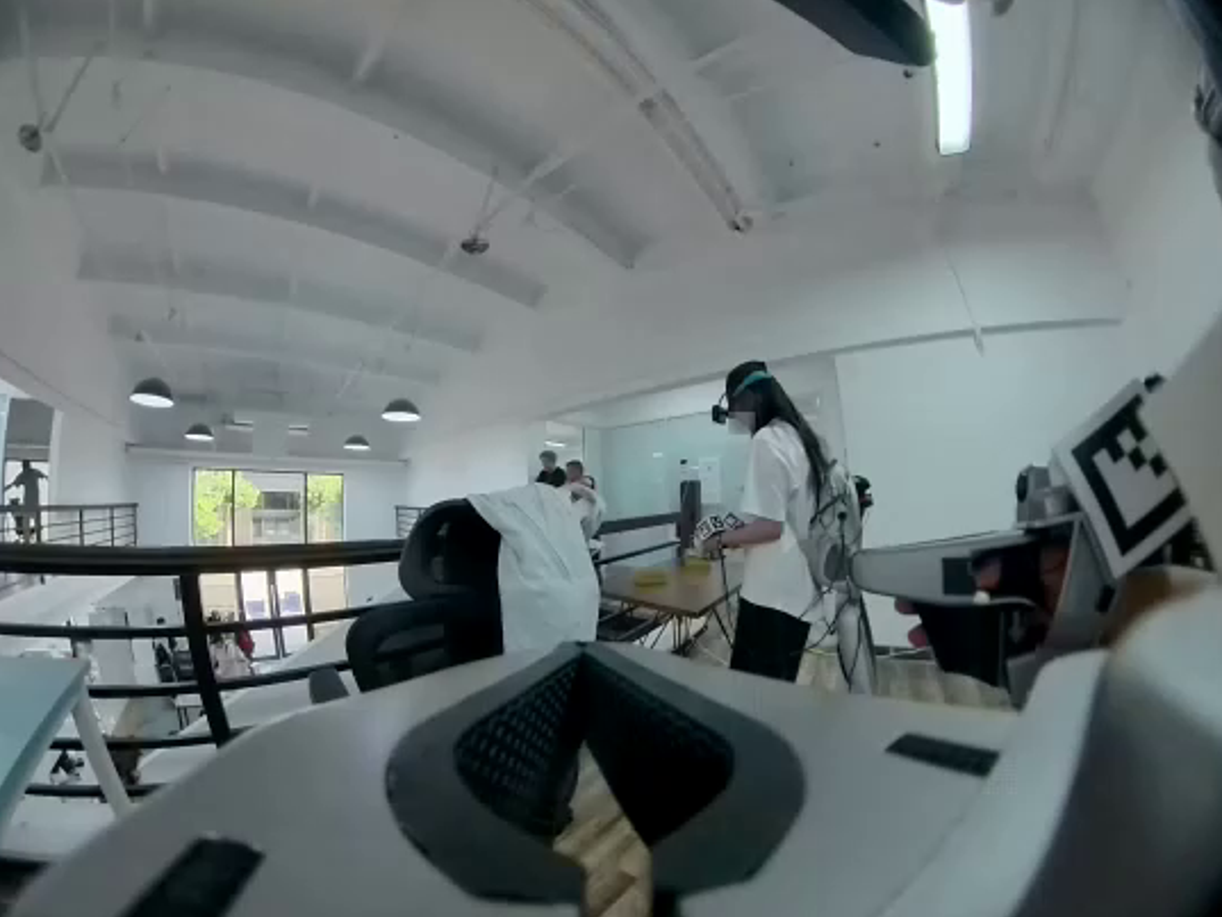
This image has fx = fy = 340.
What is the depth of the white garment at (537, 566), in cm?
50.1
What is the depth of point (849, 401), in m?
2.632
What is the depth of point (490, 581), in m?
0.572
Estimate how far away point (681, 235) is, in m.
3.112
